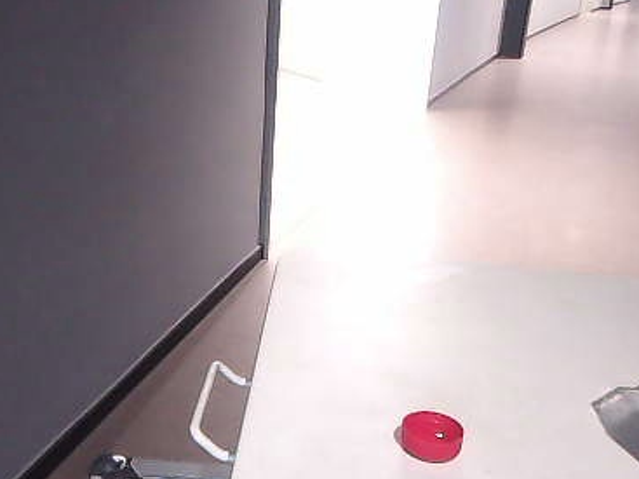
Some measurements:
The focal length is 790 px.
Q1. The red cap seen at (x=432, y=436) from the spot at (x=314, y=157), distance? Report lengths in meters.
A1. 3.503

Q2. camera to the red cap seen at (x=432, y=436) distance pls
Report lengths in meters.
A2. 0.434

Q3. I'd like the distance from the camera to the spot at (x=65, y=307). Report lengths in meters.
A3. 1.474

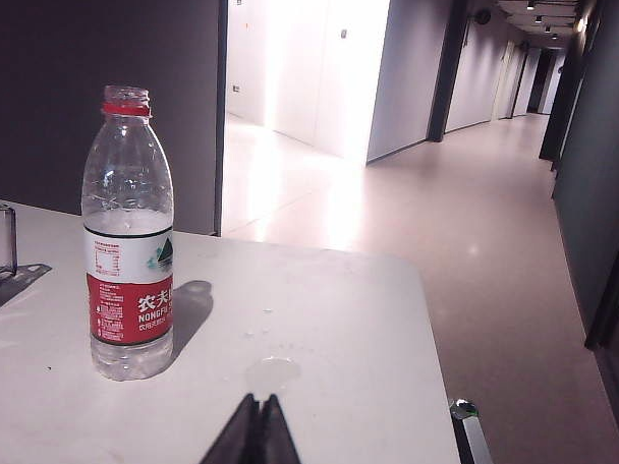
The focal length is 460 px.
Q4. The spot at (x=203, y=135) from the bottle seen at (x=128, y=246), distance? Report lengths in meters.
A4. 2.156

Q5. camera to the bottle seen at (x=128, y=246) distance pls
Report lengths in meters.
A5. 0.335

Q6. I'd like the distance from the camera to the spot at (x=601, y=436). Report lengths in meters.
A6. 1.533

